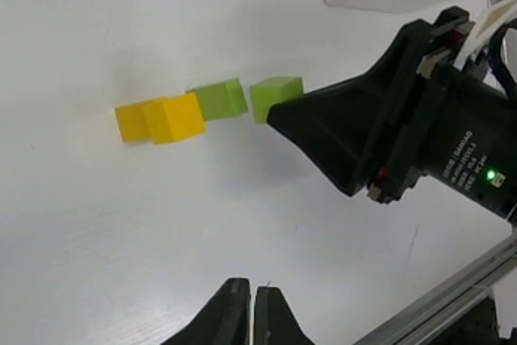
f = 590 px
Query: Assuming x increases rightward, does the yellow block near (173,119) have a smaller x-coordinate than the image's centre pixel?
Result: yes
Query: Which side of the frame, right or left, is free of the yellow block near (173,119)?
Result: right
